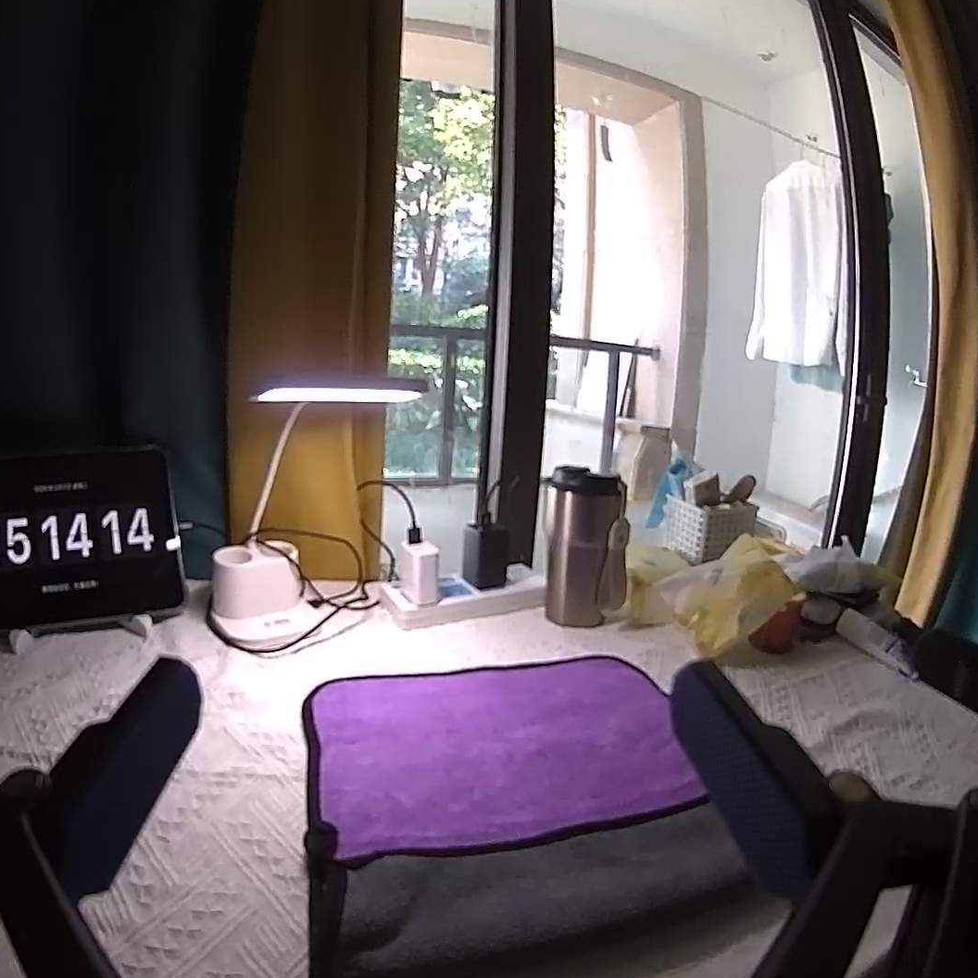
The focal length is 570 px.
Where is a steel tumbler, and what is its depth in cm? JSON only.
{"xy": [583, 545], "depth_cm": 56.1}
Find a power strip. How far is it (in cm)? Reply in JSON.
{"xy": [463, 591], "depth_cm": 61.9}
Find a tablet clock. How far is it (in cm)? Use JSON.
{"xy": [65, 535], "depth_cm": 49.1}
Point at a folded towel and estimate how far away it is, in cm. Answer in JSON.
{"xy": [500, 759], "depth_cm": 36.9}
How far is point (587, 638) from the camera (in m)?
0.565
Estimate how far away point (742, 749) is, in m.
0.079
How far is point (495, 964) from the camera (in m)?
0.199
